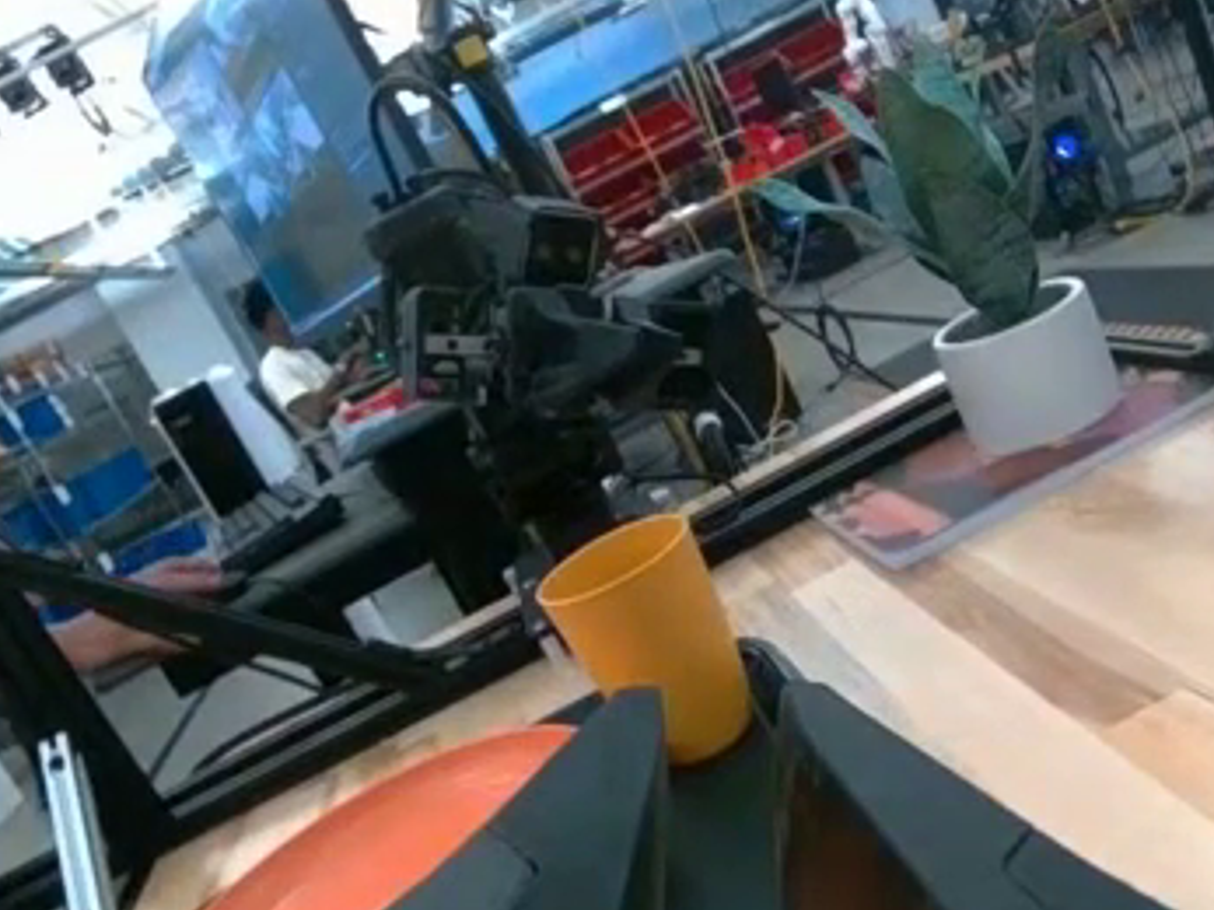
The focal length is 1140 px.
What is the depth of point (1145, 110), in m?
4.715
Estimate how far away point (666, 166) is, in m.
4.646
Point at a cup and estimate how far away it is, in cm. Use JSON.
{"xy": [634, 603], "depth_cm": 51.8}
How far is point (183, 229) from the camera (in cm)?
454.7
